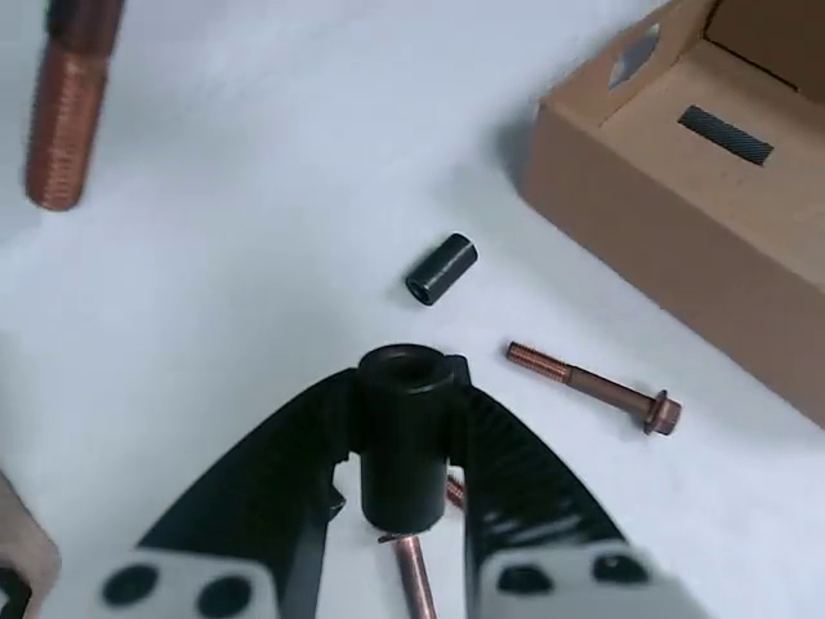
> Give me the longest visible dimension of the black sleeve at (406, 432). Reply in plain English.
The object referred to as the black sleeve at (406, 432) is roughly 45 mm long.
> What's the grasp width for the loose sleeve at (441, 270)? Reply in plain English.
The loose sleeve at (441, 270) is approximately 17 mm in width.
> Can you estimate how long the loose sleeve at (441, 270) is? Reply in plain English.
Based on the photo, the length of the loose sleeve at (441, 270) is estimated at 37 mm.
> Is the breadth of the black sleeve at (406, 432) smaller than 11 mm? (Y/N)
N
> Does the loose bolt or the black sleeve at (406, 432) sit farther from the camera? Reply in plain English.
Out of the loose bolt and the black sleeve at (406, 432), the one further from the camera is the loose bolt.
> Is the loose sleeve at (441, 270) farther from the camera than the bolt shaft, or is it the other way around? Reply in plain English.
From the camera's viewpoint, the farther of the loose sleeve at (441, 270) and the bolt shaft is the loose sleeve.
